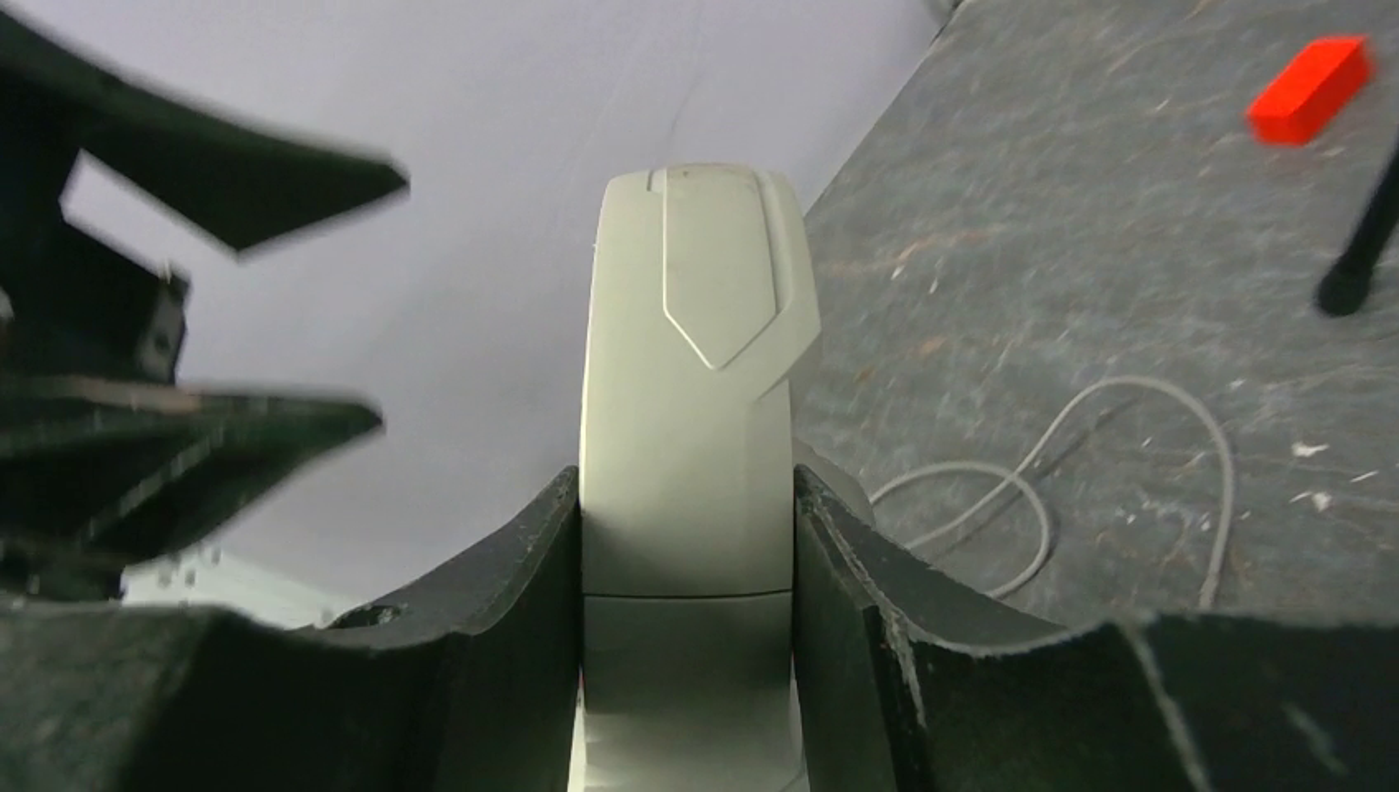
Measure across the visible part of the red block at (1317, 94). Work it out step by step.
Real size ~ 3.7 cm
Endpoints: (1287, 66), (1337, 113)
Size in the image = sqrt((1337 - 1287)**2 + (113 - 66)**2) = 69 px
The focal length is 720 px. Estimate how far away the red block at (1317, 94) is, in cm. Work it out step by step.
Depth = focal length * real size / size in the image = 720 * 3.7 / 69 = 38.6 cm
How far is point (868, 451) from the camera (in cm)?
49.8
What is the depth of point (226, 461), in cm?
18.5
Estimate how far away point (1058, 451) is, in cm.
39.4
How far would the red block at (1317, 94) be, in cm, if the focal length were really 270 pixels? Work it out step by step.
Depth = focal length * real size / size in the image = 270 * 3.7 / 69 = 14.5 cm
